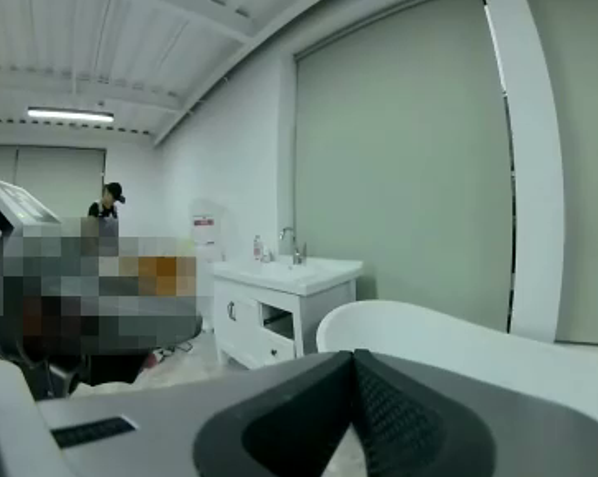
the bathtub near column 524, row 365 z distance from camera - 2.2 ft
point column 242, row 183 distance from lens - 7.5 ft
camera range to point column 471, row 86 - 3.1 ft
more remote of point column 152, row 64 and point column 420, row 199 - point column 152, row 64
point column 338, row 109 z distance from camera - 5.3 ft
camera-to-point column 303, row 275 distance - 4.3 ft
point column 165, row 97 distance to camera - 10.3 ft
